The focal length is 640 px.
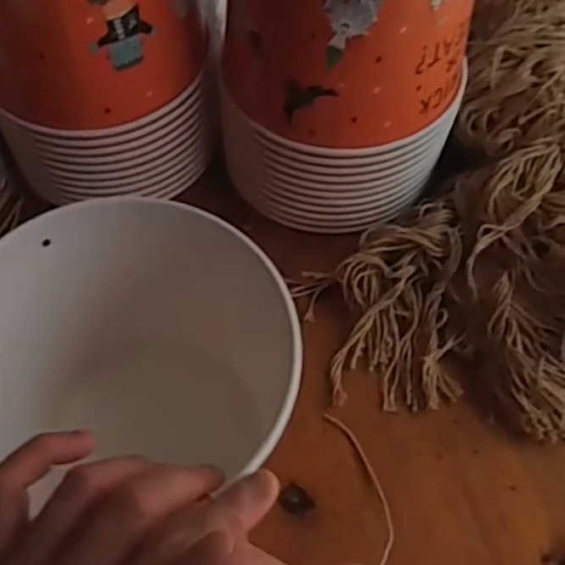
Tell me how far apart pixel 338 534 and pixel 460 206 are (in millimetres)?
232

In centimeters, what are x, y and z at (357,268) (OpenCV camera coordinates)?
(4.8, -0.7, 43.1)

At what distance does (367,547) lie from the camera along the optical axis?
35.8cm

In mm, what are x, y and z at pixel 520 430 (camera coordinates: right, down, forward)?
(143, 92, 393)

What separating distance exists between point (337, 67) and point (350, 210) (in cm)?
12.1

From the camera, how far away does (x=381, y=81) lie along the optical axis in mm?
376

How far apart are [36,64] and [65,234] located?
12.3 cm

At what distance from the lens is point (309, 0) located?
345 mm

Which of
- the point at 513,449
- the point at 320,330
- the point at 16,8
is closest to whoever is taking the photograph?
the point at 16,8

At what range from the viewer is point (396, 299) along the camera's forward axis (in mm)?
431

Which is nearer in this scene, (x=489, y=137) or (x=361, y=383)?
(x=361, y=383)

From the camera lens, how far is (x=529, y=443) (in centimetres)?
39.3

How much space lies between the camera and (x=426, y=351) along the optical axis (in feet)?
1.361

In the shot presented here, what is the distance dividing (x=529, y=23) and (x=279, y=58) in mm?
228

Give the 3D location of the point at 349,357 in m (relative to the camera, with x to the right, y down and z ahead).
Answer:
(0.043, 0.051, 0.421)

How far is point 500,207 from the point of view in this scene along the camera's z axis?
1.393ft

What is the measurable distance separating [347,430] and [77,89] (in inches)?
10.47

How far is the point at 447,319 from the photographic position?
0.428 meters

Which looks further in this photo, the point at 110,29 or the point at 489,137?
the point at 489,137

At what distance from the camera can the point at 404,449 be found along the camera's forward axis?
389 millimetres

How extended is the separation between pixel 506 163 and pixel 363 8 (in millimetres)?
155

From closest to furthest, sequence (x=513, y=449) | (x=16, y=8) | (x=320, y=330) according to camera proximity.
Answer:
(x=16, y=8), (x=513, y=449), (x=320, y=330)

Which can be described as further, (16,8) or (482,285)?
(482,285)
